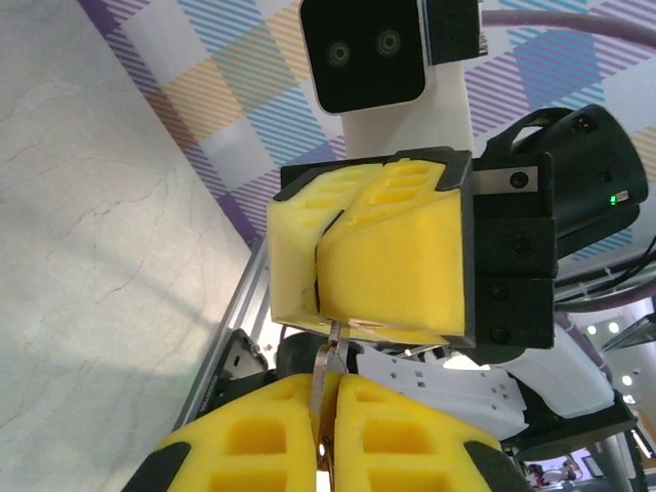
[request] Point (396, 21) is how far from the thin metal key at pixel (327, 371) (inches)? Reply in plain English.
[reply] The distance from the thin metal key at pixel (327, 371) to point (396, 21) is 4.5 inches.
[request] Depth estimate for the thin metal key at pixel (327, 371), please. I need it in inches. Reply in plain English.
[reply] The camera sees the thin metal key at pixel (327, 371) at a depth of 3.2 inches.
[request] What depth does the camera see point (387, 17) at (inches)? Reply in plain English.
[reply] From where the picture was taken, point (387, 17) is about 5.2 inches away.
[request] Point (156, 357) from point (536, 47), distance (inches)? Reply in plain English.
[reply] Measured in 3D, the distance from point (156, 357) to point (536, 47) is 22.2 inches.
